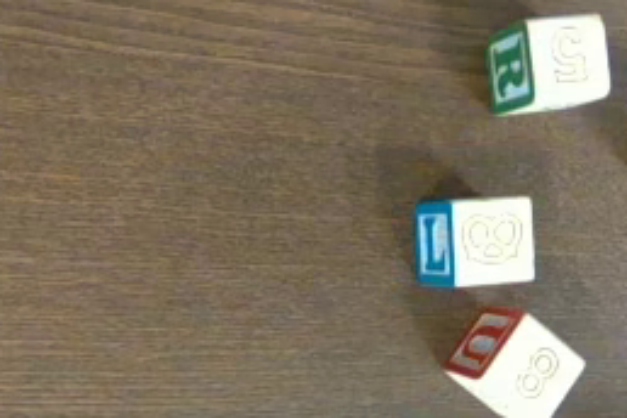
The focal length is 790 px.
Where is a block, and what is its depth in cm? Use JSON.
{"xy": [513, 363], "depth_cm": 27.5}
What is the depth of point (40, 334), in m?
0.27
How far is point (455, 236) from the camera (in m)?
0.27
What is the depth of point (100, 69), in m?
0.28
